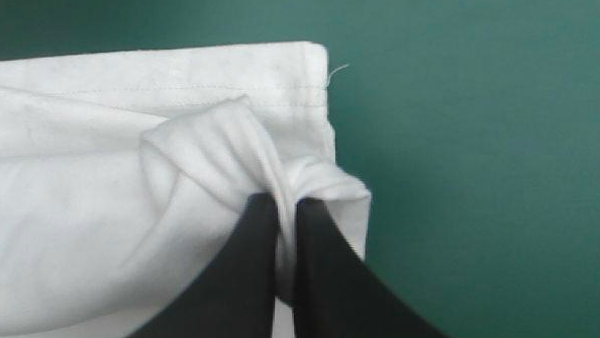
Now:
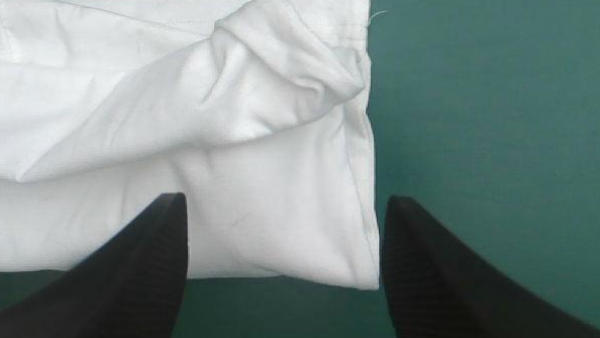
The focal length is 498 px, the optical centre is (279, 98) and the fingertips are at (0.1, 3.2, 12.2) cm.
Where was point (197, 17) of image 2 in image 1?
[105, 85]
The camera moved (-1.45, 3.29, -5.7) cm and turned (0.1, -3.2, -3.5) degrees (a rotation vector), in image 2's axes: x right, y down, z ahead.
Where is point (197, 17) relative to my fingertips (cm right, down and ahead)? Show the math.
Match in image 1: (105, 85)
Lens distortion: small
Corrected for the turn = (105, 85) rotated by (-0.1, 3.2, 3.5) degrees = (137, 77)
Disparity in x = 137 - 197 = -60 px
Pixels from centre = 137 - 279 = -142 px
Depth = (focal length * move right - pixels from centre * move ahead) / disparity = (498 * (-1.45) - (-142) * (-5.7)) / (-60) = (-722.1 - 809.4) / (-60) = -1531.5 / (-60) = 25.5 cm
Right of the camera = (x - centre x) * depth / focal length = (197 - 279) * 25.5 / 498 = -4.2 cm
Down from the camera = (y - centre y) * depth / focal length = (17 - 98) * 25.5 / 498 = -4.1 cm
Offset = (right, down, depth) - fingertips = (-4.2, -4.1, 25.5) - (0.1, 3.2, 12.2) = (-4.3, -7.3, 13.3) cm
Would the fingertips close on that exact spot? no
